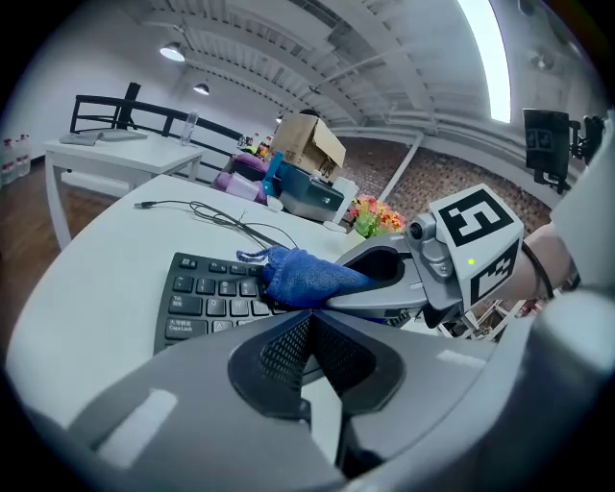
The surface at 400,148 or the keyboard at 198,297: which one is nearer the camera?
a. the keyboard at 198,297 b. the surface at 400,148
-> a
What is the distance between the surface at 229,296 and the keyboard at 198,297, measured point to point?
a. 2.6 centimeters b. 7.9 centimeters c. 4.5 centimeters
-> a
Depth to the surface at 244,176, please.
a. 96.6 centimeters b. 197.9 centimeters c. 47.2 centimeters
-> c
Based on this photo, what's the distance between the surface at 400,148 and the surface at 436,263?
a. 308.0 centimeters b. 599.5 centimeters
-> a
What depth does the camera see the surface at 357,221 at?
a. 38.7 centimeters b. 21.8 centimeters c. 68.7 centimeters d. 121.8 centimeters
-> a
